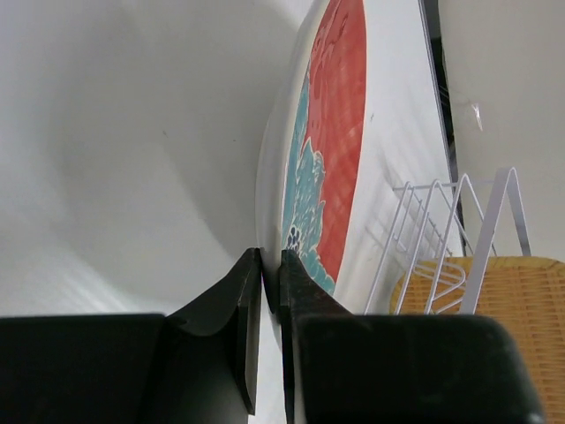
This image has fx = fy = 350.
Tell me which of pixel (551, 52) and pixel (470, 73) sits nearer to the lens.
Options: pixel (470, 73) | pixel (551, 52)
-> pixel (551, 52)
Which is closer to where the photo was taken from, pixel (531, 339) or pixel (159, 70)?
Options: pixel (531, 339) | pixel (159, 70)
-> pixel (159, 70)
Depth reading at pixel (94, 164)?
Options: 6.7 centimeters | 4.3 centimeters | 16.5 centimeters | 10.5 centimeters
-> 16.5 centimeters
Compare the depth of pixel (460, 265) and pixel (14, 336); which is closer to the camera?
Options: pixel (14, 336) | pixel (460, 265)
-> pixel (14, 336)
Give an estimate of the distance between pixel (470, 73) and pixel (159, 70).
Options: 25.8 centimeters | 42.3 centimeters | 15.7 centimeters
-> 42.3 centimeters
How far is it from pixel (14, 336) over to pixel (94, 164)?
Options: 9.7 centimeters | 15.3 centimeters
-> 15.3 centimeters
